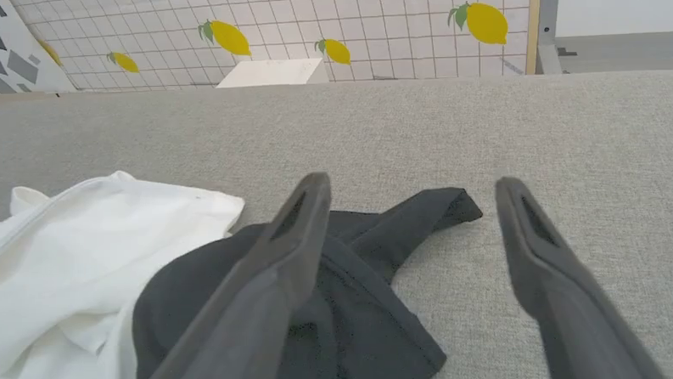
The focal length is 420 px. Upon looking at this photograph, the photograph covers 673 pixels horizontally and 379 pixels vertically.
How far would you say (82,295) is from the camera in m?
0.247

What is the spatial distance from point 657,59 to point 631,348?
3.716 ft

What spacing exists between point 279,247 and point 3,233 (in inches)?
9.83

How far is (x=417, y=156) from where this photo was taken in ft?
0.983

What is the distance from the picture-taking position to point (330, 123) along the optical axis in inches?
14.22

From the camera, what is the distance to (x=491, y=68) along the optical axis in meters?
0.836

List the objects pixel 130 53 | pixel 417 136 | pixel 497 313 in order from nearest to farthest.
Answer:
pixel 497 313 → pixel 417 136 → pixel 130 53

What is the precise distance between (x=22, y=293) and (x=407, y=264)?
0.678ft

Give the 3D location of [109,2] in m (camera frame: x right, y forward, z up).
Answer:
(-0.539, 1.025, 0.444)

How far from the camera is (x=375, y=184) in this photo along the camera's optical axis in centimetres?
28.7

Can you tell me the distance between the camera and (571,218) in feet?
0.750

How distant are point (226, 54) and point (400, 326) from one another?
0.975 metres

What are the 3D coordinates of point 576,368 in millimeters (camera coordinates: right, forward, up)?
(38, 64, -28)

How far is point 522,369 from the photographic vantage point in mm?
183

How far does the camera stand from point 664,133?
0.857 feet

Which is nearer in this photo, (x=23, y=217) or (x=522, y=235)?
(x=522, y=235)

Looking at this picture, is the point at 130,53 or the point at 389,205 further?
the point at 130,53

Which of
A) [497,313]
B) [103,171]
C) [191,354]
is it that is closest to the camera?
[191,354]

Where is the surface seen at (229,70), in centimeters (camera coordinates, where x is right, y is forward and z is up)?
(-26.5, 106.5, 29.9)

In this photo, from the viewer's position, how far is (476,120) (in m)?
0.320

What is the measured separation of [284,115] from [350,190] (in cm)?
13.6

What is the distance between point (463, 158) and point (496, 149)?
25mm
